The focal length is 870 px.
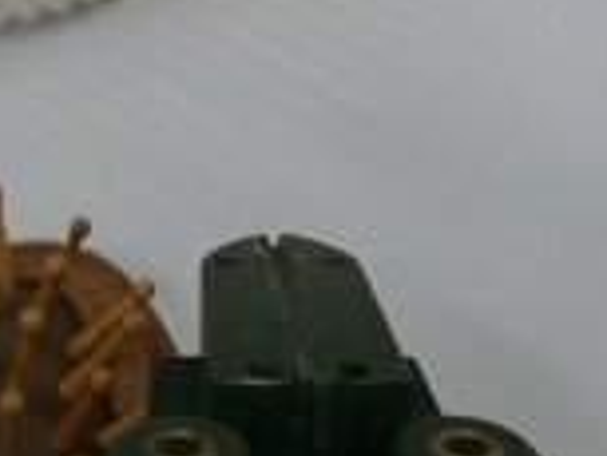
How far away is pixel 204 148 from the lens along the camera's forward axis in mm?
168

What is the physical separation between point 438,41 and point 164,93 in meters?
0.061

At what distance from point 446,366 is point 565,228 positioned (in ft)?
0.127

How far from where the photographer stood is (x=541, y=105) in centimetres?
18.4

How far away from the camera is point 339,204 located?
163mm

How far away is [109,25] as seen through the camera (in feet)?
0.614

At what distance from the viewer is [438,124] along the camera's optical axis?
0.178 meters

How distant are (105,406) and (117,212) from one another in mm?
66

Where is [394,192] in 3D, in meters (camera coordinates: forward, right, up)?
(0.166, 0.016, 0.007)

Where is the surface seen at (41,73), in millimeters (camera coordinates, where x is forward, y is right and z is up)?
(177, -55, 32)

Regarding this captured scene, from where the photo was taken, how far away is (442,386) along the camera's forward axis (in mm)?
142

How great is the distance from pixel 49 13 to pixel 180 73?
0.115ft

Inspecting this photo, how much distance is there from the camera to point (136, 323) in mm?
103

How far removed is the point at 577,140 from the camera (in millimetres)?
178

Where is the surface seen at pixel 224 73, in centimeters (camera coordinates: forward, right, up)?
(18.1, -1.7, 3.2)

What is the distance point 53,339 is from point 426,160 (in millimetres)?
91

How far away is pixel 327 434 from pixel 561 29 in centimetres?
14.9

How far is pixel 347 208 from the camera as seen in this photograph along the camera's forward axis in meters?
0.163
